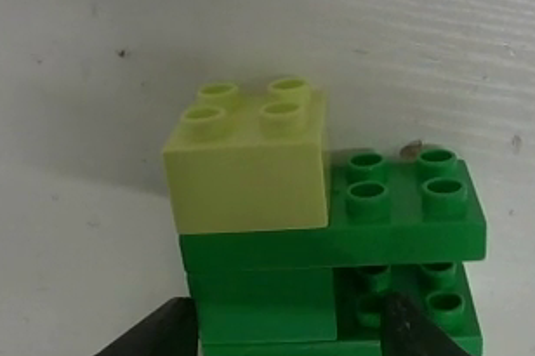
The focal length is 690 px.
<question>Is the pale yellow-green brick at pixel (245, 162) broader than 5 centimeters?
(A) No (B) Yes</question>
<answer>(A)</answer>
<question>Versus the green brick at pixel (407, 224), is the dark green lego at pixel (245, 306) further right or further left in the image?
(A) left (B) right</question>
<answer>(A)</answer>
<question>Seen from the wrist camera, is moving the pale yellow-green brick at pixel (245, 162) toward the green brick at pixel (407, 224) a move to the right or to the left?
(A) right (B) left</question>
<answer>(A)</answer>
